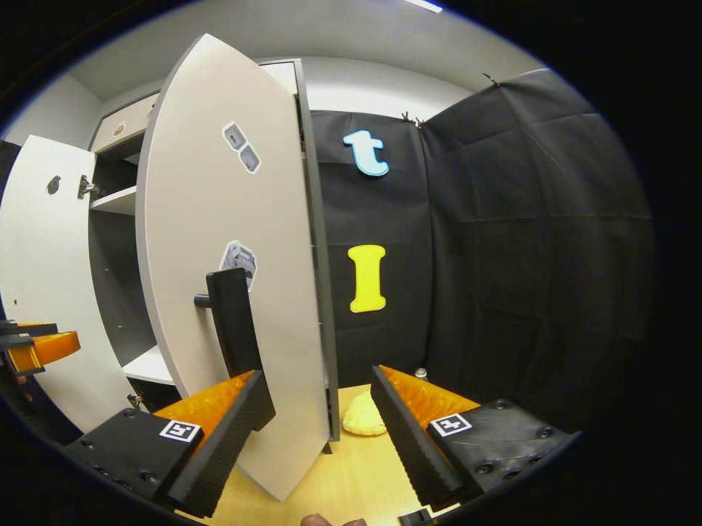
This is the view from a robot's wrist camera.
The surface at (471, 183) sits 86 cm from the camera.
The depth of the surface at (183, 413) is 7 cm.
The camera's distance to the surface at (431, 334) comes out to 114 cm.
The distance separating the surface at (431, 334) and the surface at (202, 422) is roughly 123 cm.
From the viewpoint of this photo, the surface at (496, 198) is 75 cm away.
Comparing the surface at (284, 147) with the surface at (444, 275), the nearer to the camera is the surface at (284, 147).
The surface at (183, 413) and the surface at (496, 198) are 101 cm apart.
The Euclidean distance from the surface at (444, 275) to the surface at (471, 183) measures 50 cm.
